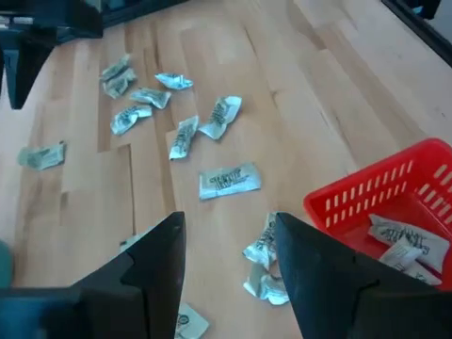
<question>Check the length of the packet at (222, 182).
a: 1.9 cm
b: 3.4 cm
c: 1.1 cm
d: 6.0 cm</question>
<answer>d: 6.0 cm</answer>
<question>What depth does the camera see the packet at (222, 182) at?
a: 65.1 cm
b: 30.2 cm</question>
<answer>b: 30.2 cm</answer>
